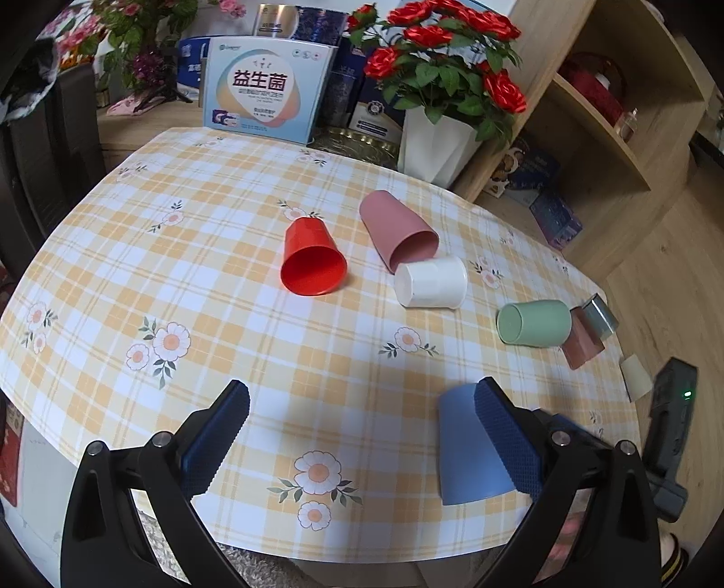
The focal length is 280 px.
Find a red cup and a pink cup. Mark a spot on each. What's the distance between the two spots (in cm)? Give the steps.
Red cup: pixel (312, 268), depth ≈ 30.3 cm
Pink cup: pixel (403, 237), depth ≈ 29.7 cm
Difference in the image plane ≈ 10.5 cm
Depth difference = 30.3 − 29.7 = 0.6 cm
Total distance = √(difference in the image plane² + depth difference²) = √(10.5² + 0.6²) = 10.5 cm
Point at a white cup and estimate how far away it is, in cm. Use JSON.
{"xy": [435, 282], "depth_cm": 29.1}
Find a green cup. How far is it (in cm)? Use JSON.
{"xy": [541, 323], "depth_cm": 31.1}
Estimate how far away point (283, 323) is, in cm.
26.4
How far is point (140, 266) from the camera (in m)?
0.239
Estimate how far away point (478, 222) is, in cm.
49.8
